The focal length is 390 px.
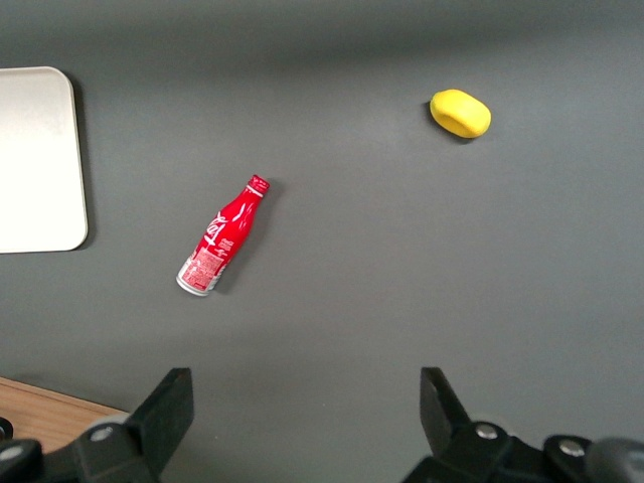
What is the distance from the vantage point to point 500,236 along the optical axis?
1.869 ft

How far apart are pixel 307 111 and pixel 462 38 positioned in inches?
9.54

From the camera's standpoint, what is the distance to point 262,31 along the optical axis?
55.2cm

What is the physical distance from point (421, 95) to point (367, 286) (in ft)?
0.946

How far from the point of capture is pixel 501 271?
0.574 m

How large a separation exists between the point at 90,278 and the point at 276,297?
0.289 metres

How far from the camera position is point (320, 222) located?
0.575m

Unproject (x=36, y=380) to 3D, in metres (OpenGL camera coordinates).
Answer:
(-0.460, -0.220, -0.609)

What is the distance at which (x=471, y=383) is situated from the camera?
59.2 centimetres

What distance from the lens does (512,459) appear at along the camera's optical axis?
0.089 m

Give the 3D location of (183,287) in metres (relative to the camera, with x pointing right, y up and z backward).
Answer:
(-0.200, -0.063, -0.541)

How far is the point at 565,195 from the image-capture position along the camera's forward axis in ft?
1.844

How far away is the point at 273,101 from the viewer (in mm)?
560

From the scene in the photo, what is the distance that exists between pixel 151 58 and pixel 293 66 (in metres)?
0.207

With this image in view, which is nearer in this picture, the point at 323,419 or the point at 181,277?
the point at 181,277

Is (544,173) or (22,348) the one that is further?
(22,348)

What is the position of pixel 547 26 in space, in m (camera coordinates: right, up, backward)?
(0.312, 0.304, -0.542)

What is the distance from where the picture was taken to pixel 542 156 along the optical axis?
0.558 metres

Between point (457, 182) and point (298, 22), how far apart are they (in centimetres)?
32.4

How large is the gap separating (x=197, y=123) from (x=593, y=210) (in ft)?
1.947
